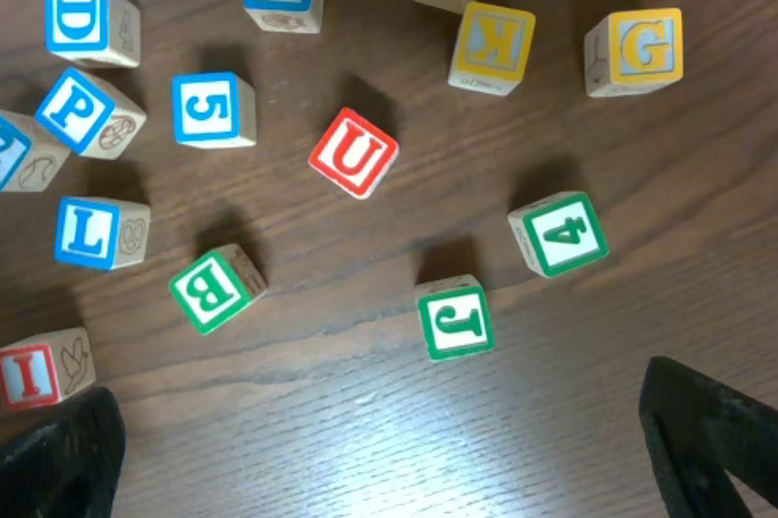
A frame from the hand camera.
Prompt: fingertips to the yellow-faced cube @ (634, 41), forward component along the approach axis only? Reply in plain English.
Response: The along-axis distance from the fingertips to the yellow-faced cube @ (634, 41) works out to 15.9 cm.

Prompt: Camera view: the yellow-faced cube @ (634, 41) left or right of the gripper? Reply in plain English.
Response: With the gripper as reference, the yellow-faced cube @ (634, 41) sits to the right.

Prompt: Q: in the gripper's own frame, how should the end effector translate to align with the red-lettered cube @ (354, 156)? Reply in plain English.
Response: To point right at the red-lettered cube @ (354, 156), I need to shift 0.5 cm to the left and 0.6 cm up.

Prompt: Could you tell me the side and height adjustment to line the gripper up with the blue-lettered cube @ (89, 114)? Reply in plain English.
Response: To center the blue-lettered cube @ (89, 114) on the tool axis, the gripper moves 12.7 cm to the left and 2.2 cm up.

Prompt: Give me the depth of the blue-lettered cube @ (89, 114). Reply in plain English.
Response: In camera coordinates, the blue-lettered cube @ (89, 114) has a depth of 23.5 cm.

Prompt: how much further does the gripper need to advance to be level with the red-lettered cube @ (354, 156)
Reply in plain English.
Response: The forward offset of the red-lettered cube @ (354, 156) from the gripper's fingertips along the gripper's axis is 14.9 cm.

